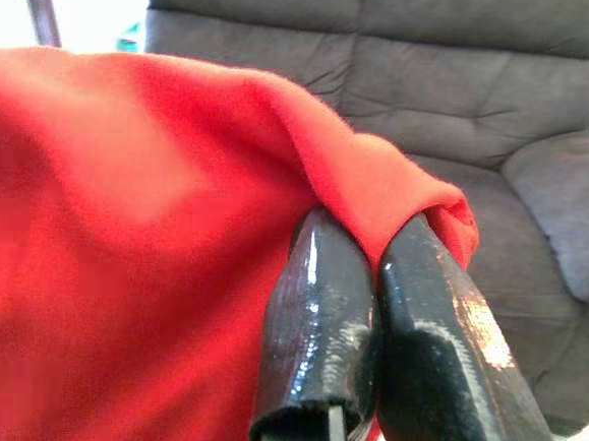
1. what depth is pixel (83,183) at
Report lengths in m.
0.094 metres
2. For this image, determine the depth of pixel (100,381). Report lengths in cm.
9.5 centimetres
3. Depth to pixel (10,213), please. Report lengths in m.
0.104 metres
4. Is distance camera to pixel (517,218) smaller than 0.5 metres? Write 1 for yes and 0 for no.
0
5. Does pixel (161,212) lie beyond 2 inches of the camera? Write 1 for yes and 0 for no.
1
